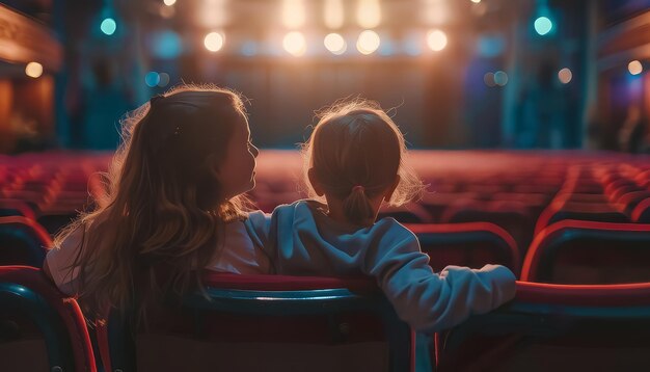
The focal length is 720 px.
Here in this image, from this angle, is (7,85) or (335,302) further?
(7,85)

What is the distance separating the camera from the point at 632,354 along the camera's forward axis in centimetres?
108

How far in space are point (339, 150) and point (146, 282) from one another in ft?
1.46

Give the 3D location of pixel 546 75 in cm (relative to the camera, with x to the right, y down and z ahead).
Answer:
(721, -360, 2350)

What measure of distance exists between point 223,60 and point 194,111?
942 inches

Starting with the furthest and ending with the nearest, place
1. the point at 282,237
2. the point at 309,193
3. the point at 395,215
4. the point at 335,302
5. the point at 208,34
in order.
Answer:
the point at 208,34 → the point at 395,215 → the point at 309,193 → the point at 282,237 → the point at 335,302

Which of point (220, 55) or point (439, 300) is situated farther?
point (220, 55)

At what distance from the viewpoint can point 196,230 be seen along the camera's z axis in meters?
1.35

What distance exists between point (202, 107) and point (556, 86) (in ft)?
77.3

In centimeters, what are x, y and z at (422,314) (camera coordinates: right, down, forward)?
(15, 20, 111)

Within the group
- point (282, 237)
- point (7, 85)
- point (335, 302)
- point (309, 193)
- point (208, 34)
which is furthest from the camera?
point (208, 34)

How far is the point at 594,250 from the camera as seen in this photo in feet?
6.44

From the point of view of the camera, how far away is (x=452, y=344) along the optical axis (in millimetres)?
1101

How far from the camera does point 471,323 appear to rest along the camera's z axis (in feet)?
3.57

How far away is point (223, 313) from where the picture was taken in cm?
110

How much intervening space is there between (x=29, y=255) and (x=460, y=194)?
243cm

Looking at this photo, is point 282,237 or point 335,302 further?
point 282,237

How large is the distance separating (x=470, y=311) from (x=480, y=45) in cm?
2383

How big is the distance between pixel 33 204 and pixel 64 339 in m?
1.98

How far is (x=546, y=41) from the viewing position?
23.5 meters

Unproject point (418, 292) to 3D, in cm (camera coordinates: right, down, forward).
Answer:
(15, 17, 114)

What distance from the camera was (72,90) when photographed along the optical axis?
21.8 meters

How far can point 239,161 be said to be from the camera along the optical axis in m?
1.45
